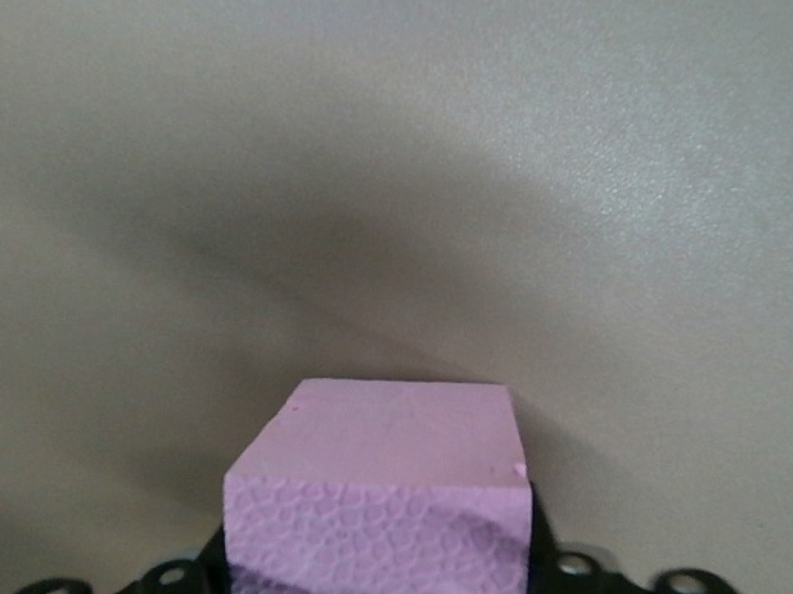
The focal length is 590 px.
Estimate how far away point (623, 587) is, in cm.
11.2
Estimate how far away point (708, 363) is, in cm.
16.1
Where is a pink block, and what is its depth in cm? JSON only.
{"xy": [377, 507], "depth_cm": 11.1}
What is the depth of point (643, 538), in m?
0.172
